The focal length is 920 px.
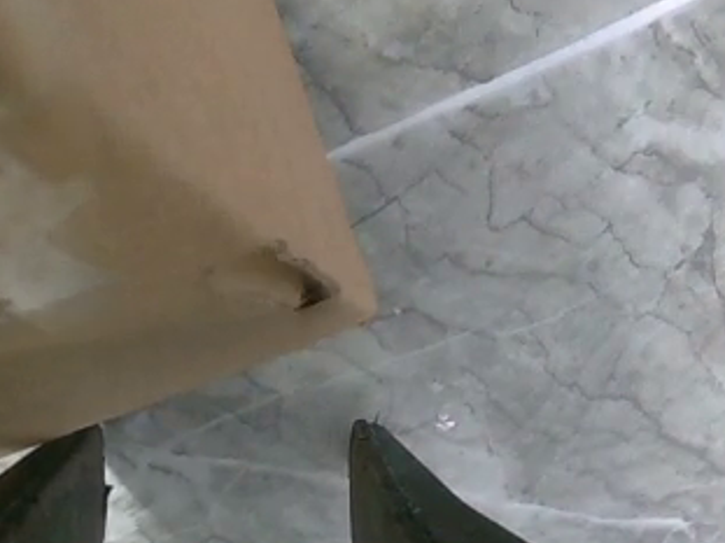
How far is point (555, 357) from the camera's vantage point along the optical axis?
15.0 cm

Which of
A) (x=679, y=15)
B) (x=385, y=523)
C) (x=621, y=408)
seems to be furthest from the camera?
(x=621, y=408)

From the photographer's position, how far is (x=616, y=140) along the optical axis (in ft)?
0.46

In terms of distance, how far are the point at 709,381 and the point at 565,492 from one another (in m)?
0.03

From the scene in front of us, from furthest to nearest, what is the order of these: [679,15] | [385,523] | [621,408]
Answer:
1. [621,408]
2. [679,15]
3. [385,523]

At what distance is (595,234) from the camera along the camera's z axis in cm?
14.4

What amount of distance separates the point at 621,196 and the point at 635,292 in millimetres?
16

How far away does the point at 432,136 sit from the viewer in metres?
0.14

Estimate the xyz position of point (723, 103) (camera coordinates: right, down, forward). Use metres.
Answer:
(0.051, -0.024, 0.139)

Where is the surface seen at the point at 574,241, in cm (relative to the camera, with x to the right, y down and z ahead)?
(3.2, -0.4, 14.4)

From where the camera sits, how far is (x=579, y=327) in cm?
14.9

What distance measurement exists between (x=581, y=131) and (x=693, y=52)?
18mm

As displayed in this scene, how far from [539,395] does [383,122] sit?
5.2 centimetres

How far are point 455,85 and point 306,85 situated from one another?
2.1 centimetres

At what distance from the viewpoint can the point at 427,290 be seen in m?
0.14

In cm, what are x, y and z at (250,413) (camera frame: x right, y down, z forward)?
(-1.9, 2.4, 15.0)

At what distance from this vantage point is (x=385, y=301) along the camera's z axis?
145mm

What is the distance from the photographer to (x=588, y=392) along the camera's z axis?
15.3cm

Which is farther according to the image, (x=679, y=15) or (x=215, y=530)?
(x=215, y=530)

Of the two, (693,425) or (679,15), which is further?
(693,425)

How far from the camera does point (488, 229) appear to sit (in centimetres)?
14.2

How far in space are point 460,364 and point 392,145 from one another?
37 millimetres
